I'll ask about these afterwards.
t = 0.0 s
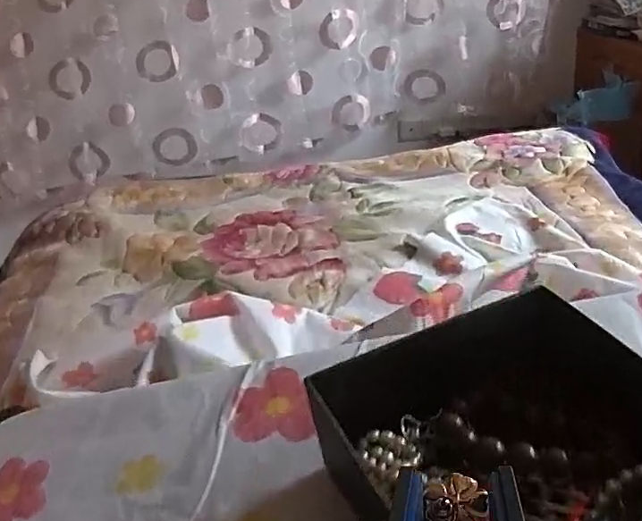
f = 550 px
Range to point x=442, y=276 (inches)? 33.7
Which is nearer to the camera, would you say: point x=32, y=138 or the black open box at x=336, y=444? black open box at x=336, y=444
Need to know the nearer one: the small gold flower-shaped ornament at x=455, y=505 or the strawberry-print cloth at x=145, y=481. small gold flower-shaped ornament
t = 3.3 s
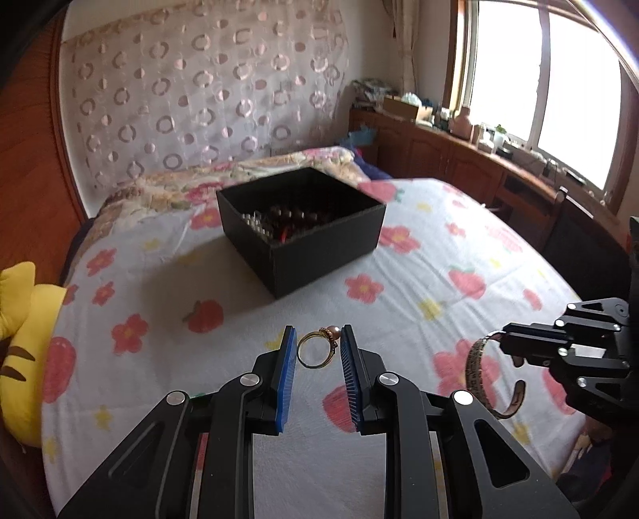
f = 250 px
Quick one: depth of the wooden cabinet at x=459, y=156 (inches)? 46.2
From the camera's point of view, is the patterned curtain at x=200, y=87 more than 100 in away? no
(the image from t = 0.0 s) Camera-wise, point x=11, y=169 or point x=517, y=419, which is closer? point x=517, y=419
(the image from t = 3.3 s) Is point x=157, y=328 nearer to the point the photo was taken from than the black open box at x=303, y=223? yes
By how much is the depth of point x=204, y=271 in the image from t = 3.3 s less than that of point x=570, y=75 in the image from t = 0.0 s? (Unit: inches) 69.8
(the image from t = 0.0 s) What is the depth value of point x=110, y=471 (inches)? 10.5
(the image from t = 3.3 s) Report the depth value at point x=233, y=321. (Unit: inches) 7.4
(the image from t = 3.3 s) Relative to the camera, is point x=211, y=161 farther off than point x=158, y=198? yes
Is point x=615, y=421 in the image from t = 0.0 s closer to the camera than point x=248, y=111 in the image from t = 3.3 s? yes
